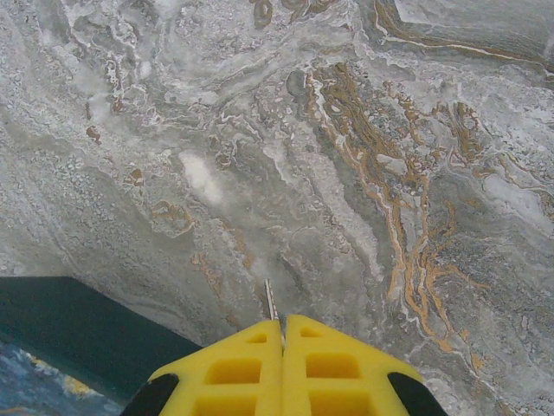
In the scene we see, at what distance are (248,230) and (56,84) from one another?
0.14m

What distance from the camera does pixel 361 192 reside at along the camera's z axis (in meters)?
0.17

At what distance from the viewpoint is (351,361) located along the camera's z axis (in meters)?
0.07

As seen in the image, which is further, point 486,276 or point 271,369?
point 486,276

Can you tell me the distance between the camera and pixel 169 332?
0.15m

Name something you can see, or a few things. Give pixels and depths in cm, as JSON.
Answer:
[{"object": "box", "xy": [70, 321], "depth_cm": 11.1}, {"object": "key", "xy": [270, 302], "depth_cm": 15.7}]

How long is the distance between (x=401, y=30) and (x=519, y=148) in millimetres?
88

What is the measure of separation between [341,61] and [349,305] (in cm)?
12.7

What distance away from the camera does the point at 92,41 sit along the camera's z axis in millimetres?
190

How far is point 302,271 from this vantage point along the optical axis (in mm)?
162

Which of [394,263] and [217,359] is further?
[394,263]

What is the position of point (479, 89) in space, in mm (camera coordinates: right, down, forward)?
(107, -63, 177)

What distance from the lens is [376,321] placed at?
0.16 m

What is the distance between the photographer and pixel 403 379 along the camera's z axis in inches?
2.39

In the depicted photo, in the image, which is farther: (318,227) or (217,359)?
(318,227)

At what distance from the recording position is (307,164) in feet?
0.56

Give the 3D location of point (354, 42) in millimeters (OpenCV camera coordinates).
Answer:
(42, -91, 185)

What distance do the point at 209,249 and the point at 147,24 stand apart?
0.13m
